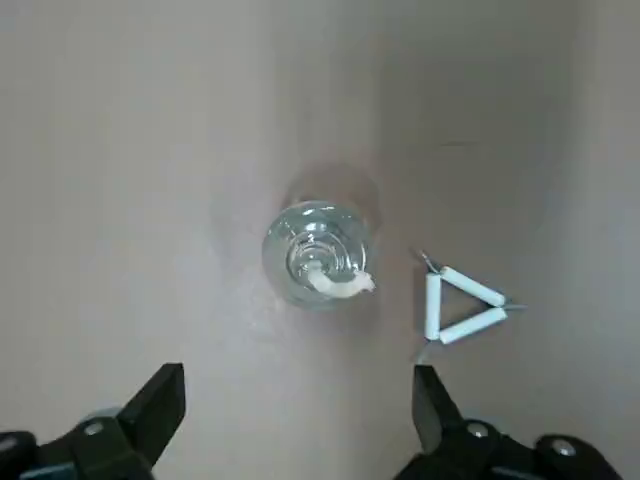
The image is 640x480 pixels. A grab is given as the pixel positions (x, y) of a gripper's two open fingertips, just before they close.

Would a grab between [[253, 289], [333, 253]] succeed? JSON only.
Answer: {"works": false, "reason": "slips"}

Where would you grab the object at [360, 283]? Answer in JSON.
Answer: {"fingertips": [[286, 285], [393, 254]]}

